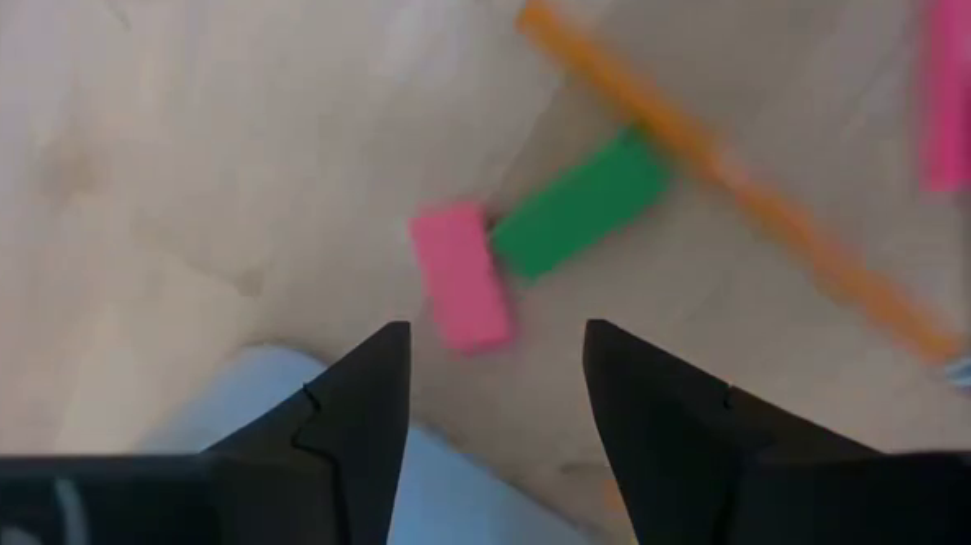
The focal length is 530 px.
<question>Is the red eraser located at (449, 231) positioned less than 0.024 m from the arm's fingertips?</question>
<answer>No</answer>
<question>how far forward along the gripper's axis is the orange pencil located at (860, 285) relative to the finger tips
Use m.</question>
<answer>0.043 m</answer>
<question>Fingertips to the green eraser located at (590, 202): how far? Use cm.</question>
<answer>5.6 cm</answer>
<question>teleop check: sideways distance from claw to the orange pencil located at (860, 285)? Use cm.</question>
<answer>Right 10.8 cm</answer>
